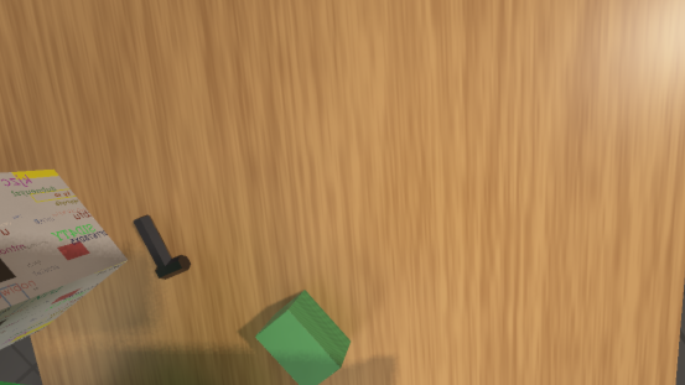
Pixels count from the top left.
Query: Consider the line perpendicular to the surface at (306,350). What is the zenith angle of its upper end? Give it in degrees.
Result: 0°
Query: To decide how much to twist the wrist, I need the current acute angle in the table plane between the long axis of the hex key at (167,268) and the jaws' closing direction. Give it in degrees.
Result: 66°
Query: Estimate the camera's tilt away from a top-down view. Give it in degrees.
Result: 14°
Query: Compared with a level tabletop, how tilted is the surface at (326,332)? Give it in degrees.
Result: 90°
